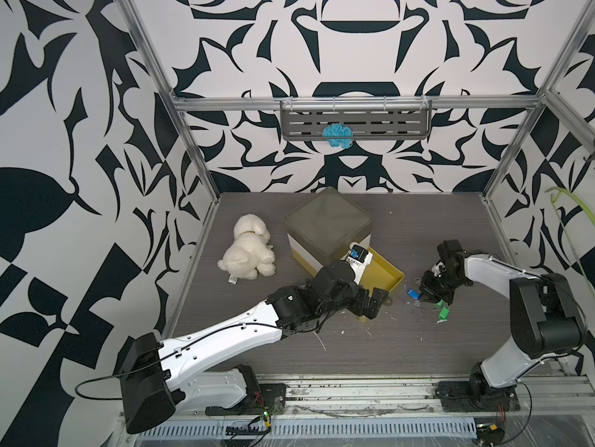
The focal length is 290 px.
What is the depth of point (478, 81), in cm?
90.7
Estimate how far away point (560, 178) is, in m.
0.879
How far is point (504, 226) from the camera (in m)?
1.178
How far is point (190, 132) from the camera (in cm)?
102.3
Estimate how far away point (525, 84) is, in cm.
92.7
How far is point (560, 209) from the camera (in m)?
0.877
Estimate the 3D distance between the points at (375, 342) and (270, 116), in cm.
81.2
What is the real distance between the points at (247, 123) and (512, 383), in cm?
106.5
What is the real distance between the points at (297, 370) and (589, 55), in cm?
117.4
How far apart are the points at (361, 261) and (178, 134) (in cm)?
82.1
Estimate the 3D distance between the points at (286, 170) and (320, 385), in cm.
77.8
